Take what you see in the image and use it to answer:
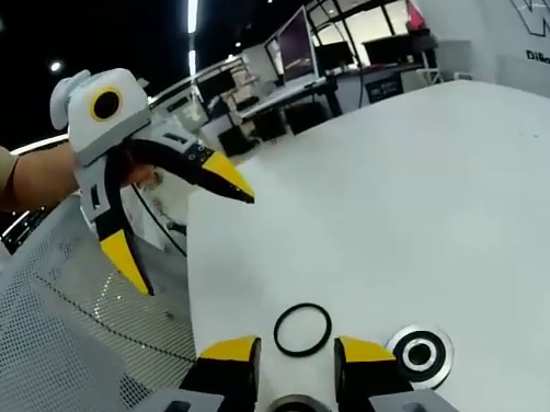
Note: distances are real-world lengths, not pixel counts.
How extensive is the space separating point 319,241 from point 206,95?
130.30 inches

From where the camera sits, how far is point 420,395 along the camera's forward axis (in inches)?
1.47

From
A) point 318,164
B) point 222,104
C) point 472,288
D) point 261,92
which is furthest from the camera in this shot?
point 261,92

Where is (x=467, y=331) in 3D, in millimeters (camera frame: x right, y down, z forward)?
(120, 78, 92)

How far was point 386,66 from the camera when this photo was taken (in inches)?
70.06

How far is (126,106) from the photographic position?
0.507ft

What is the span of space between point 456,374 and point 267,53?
17.211ft

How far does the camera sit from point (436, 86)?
2.108 ft

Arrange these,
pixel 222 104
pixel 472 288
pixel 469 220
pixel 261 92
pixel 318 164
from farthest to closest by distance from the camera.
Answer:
pixel 261 92 → pixel 222 104 → pixel 318 164 → pixel 469 220 → pixel 472 288

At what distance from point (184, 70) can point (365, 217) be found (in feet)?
16.423

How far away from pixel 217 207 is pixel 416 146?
348mm

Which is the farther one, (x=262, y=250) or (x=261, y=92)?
(x=261, y=92)

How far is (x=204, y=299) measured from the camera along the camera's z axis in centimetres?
22.1

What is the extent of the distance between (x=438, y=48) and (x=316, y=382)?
8.552ft

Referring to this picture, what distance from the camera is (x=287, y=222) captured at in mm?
273

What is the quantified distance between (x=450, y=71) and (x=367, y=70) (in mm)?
850

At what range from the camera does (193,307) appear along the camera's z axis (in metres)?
0.218

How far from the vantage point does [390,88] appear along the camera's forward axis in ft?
5.674

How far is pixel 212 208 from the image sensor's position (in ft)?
1.326

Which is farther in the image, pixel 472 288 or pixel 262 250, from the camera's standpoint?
pixel 262 250

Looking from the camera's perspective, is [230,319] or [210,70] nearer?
[230,319]

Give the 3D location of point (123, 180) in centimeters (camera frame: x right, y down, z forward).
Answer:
(-15.5, -2.9, 20.0)

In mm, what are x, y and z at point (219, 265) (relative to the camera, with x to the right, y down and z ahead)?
(-65, 68, 259)
